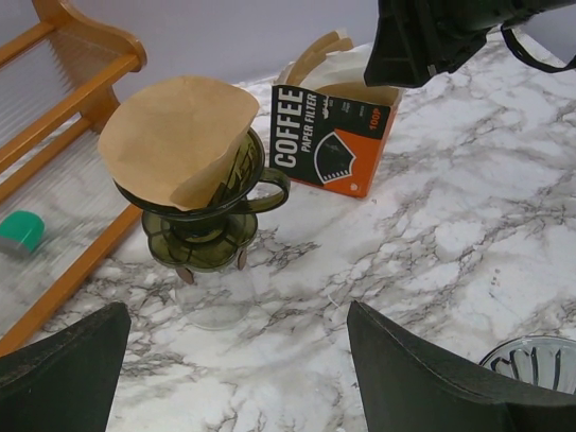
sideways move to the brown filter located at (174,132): left: 0.049 m
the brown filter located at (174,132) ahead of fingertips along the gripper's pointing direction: 0.167 m
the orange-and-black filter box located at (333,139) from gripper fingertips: 0.387 m
